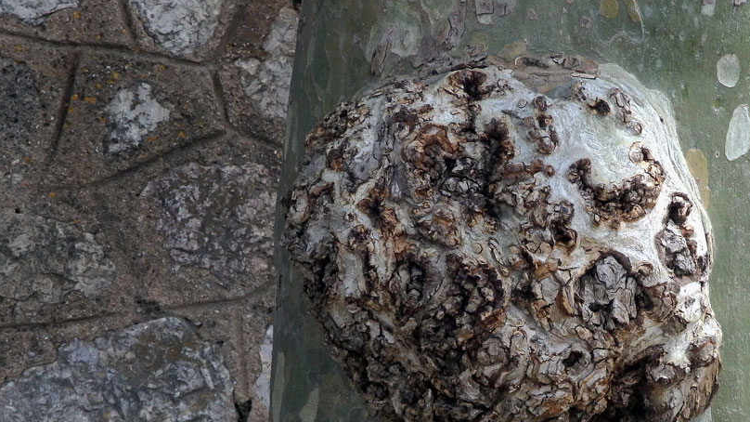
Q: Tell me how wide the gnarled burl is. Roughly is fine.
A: about 0.3 m
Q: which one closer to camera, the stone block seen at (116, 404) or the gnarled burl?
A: the gnarled burl
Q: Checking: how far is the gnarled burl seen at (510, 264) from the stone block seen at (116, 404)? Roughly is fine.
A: about 1.1 m
